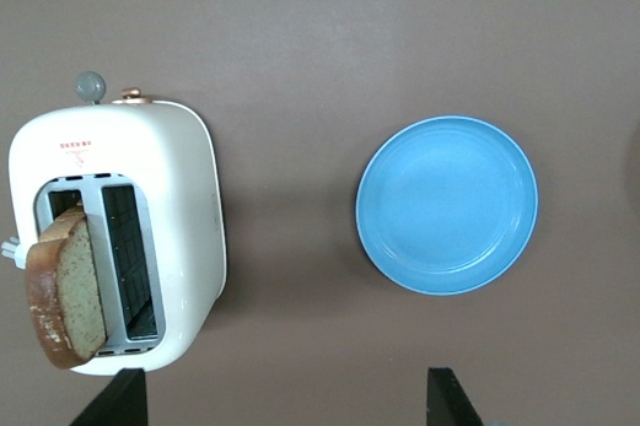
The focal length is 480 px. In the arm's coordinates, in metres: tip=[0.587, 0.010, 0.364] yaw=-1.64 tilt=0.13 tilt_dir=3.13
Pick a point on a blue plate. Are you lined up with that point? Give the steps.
Blue plate: at (446, 205)
Where the gripper would land: (306, 181)
Gap right in the picture ≈ 0.155 m
Gap up in the picture ≈ -0.030 m
Picture right, in the arm's axes = (cos(yaw), sin(yaw)) = (cos(-1.64), sin(-1.64)) = (-0.069, -0.998)
Picture up, in the arm's axes = (-sin(yaw), cos(yaw)) = (0.998, -0.069)
Move = gap right · picture right + gap up · picture up = 0.155 · (-0.069, -0.998) + (-0.030) · (0.998, -0.069) = (-0.041, -0.153) m
New position = tip + move = (0.587, 0.010) + (-0.041, -0.153) = (0.546, -0.143) m
Distance to move = √((-0.041)² + (-0.153)²) = 0.158 m
Lined up (within 0.02 m)? 0.158 ≥ 0.02, so no
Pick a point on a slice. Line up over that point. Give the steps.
Slice: at (62, 287)
Where the gripper would land: (306, 181)
Gap right in the picture ≈ -0.163 m
Gap up in the picture ≈ -0.029 m
Picture right, in the arm's axes = (cos(yaw), sin(yaw)) = (cos(-1.64), sin(-1.64)) = (-0.069, -0.998)
Picture up, in the arm's axes = (-sin(yaw), cos(yaw)) = (0.998, -0.069)
Move = gap right · picture right + gap up · picture up = -0.163 · (-0.069, -0.998) + (-0.029) · (0.998, -0.069) = (-0.018, 0.165) m
New position = tip + move = (0.587, 0.010) + (-0.018, 0.165) = (0.569, 0.175) m
Distance to move = √((-0.018)² + 0.165²) = 0.166 m
Already lined up (within 0.02 m)? 0.166 ≥ 0.02, so no
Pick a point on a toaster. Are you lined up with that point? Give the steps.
Toaster: at (133, 158)
Where the gripper would land: (306, 181)
Gap right in the picture ≈ -0.127 m
Gap up in the picture ≈ 0.050 m
Picture right, in the arm's axes = (cos(yaw), sin(yaw)) = (cos(-1.64), sin(-1.64)) = (-0.069, -0.998)
Picture up, in the arm's axes = (-sin(yaw), cos(yaw)) = (0.998, -0.069)
Move = gap right · picture right + gap up · picture up = -0.127 · (-0.069, -0.998) + 0.050 · (0.998, -0.069) = (0.059, 0.123) m
New position = tip + move = (0.587, 0.010) + (0.059, 0.123) = (0.646, 0.133) m
Distance to move = √(0.059² + 0.123²) = 0.136 m
Lined up (within 0.02 m)? 0.136 ≥ 0.02, so no
